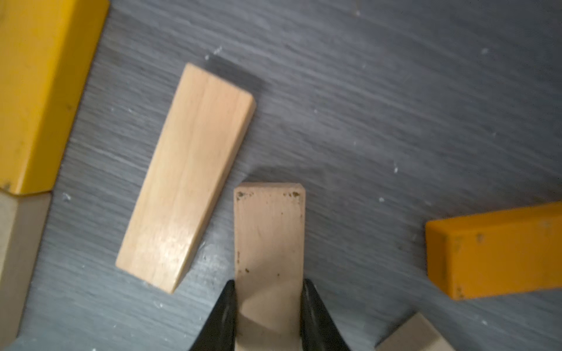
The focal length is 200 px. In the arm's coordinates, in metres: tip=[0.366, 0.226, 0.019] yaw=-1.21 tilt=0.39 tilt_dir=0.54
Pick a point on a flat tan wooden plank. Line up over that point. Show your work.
Flat tan wooden plank: pixel (269, 243)
Spot straight below the gripper: (273, 288)
Error right in the picture ≈ -0.001 m
Error up in the picture ≈ 0.026 m
Picture right, in the arm's axes = (cos(yaw), sin(yaw)) = (cos(-1.21), sin(-1.21)) = (0.353, -0.936)
Picture up, in the arm's axes = (-sin(yaw), cos(yaw)) = (0.936, 0.353)
Move = error right * picture right + error up * picture up = -0.001 * (0.353, -0.936) + 0.026 * (0.936, 0.353) = (0.024, 0.010) m
New position = tip + move = (0.366, 0.226) + (0.024, 0.010) = (0.390, 0.236) m
Distance to move = sqrt(0.024^2 + 0.010^2) = 0.026 m
Lined up already (within 0.02 m)? 0.026 >= 0.02, so no
